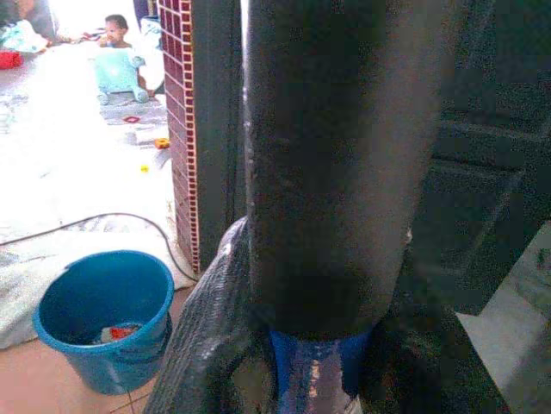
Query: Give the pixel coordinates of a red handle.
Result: red handle not found
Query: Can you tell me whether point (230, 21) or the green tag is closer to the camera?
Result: green tag not found
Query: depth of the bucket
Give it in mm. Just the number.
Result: 889
